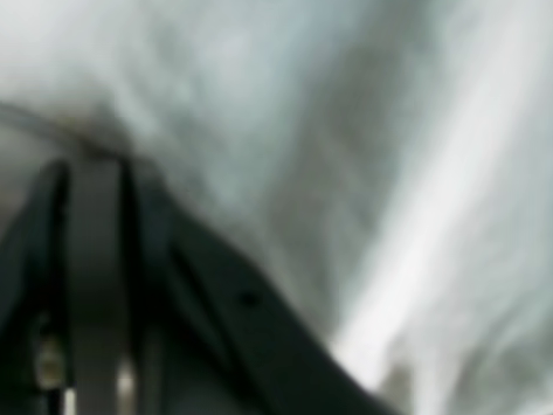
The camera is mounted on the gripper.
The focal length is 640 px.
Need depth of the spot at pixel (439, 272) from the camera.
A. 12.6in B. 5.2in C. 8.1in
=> B
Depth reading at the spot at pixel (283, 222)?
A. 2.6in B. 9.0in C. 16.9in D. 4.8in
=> D
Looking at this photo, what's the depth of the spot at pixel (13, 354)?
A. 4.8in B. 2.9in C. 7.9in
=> B
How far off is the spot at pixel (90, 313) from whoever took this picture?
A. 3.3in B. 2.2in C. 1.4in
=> A
